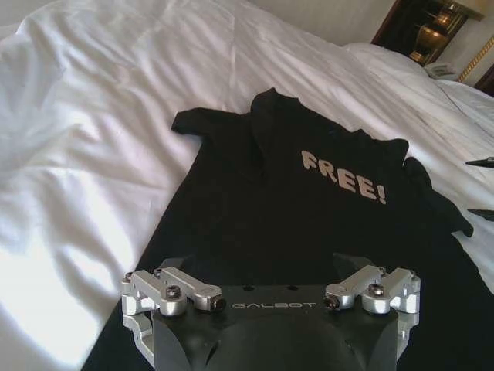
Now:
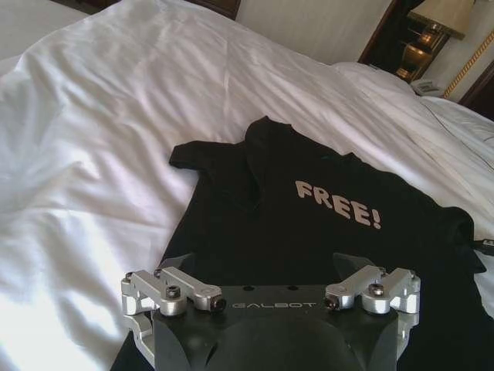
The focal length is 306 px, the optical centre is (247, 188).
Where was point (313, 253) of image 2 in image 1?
[318, 223]
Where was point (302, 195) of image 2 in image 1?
[307, 167]
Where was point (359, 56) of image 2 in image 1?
[372, 38]
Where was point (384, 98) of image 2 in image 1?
[395, 79]
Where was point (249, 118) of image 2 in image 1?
[255, 90]
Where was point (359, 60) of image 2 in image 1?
[372, 42]
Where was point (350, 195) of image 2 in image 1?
[356, 171]
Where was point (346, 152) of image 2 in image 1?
[355, 129]
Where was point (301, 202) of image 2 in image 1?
[306, 174]
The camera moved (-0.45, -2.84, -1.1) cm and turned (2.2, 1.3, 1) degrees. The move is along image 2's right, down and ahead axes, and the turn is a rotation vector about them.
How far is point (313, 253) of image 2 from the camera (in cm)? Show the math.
In image 1: (318, 223)
Lens distortion: small
Without the rotation = (318, 223) rotated by (-2.2, -1.3, -1) degrees = (312, 234)
Parallax in y = 234 - 253 = -19 px
Pixels from centre = 234 - 188 = 46 px
Depth = (focal length * move down - pixels from centre * move ahead) / parallax = (306 * (-2.84) - 46 * (-1.1)) / (-19) = (-869.04 - (-50.6)) / (-19) = -818.44 / (-19) = 43.1 cm
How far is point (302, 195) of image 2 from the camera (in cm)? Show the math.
In image 1: (307, 167)
Lens distortion: small
Without the rotation = (307, 167) rotated by (-2.2, -1.3, -1) degrees = (299, 178)
Parallax in y = 178 - 195 = -17 px
Pixels from centre = 178 - 188 = -10 px
Depth = (focal length * move down - pixels from centre * move ahead) / parallax = (306 * (-2.84) - (-10) * (-1.1)) / (-17) = (-869.04 - 11) / (-17) = -880.04 / (-17) = 51.8 cm
